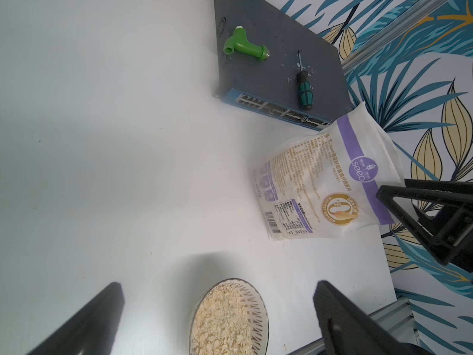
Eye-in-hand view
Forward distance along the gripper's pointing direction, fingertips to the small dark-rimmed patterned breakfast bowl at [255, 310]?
0.106 meters more.

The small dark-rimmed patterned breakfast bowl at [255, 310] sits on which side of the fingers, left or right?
Right for the small dark-rimmed patterned breakfast bowl at [255, 310].

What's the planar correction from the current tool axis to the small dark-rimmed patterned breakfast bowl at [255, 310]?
The in-plane displacement from the gripper axis to the small dark-rimmed patterned breakfast bowl at [255, 310] amounts to 0.053 meters to the right and 0.192 meters down.

